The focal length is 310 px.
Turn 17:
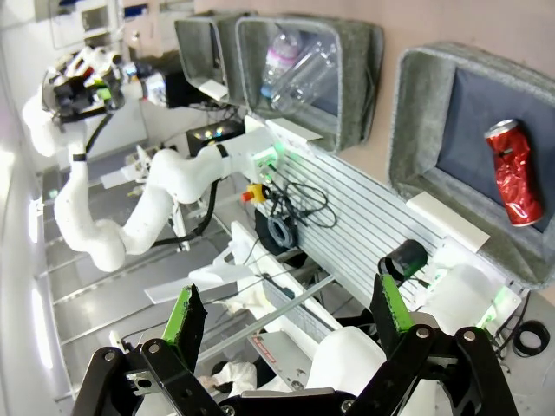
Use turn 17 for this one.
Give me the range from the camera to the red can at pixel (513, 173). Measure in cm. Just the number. 30.7
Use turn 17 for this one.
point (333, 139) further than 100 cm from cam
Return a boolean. false
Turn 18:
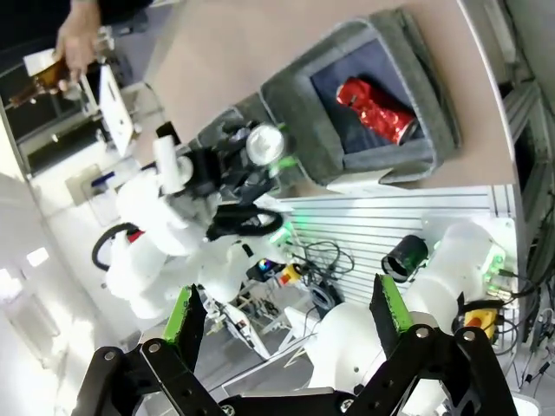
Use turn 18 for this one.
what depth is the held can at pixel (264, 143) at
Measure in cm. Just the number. 42.7
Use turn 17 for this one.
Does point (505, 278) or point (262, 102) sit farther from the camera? point (262, 102)
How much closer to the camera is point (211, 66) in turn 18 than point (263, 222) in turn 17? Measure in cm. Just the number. 54.3
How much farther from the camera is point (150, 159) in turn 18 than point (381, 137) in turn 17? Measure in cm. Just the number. 183.1
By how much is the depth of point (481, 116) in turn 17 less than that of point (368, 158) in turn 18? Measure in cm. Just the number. 19.6
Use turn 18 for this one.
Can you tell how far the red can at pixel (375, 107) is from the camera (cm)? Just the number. 43.8
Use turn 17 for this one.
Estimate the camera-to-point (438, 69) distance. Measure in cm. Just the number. 36.1
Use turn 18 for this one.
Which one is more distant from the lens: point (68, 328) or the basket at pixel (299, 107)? point (68, 328)
